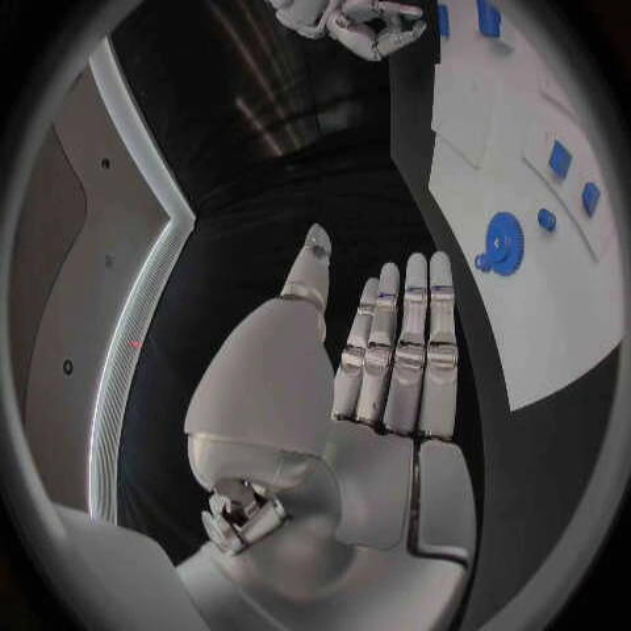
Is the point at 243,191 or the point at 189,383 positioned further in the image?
the point at 243,191

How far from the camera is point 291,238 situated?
3.368ft

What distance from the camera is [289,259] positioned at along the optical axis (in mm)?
949

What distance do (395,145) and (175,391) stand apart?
1.385 metres

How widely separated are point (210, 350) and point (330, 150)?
134.0cm

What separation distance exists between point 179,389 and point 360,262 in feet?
3.757

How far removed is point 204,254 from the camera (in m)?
1.266

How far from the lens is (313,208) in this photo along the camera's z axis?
1.093 m

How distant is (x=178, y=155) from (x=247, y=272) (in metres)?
1.214

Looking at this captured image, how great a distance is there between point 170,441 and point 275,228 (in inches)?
48.86

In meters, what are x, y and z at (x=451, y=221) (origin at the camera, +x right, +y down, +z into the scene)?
(0.234, -0.128, 0.233)

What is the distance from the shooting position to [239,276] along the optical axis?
1.018 meters

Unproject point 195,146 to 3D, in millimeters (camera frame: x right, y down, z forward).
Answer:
(-994, -1113, 1006)

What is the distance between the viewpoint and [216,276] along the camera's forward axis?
43.08 inches

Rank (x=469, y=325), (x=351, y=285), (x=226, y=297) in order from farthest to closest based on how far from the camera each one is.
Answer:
(x=226, y=297)
(x=351, y=285)
(x=469, y=325)

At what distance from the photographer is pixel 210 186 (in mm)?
1337

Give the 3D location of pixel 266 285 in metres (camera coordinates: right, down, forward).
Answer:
(-0.267, -0.125, 0.924)

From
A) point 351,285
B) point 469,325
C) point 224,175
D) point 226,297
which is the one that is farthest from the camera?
point 224,175

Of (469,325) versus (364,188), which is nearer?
(469,325)

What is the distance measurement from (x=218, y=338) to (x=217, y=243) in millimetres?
738

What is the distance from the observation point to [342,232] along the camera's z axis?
3.075 feet

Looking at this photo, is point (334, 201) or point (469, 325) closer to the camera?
point (469, 325)

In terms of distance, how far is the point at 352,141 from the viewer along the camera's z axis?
1011mm
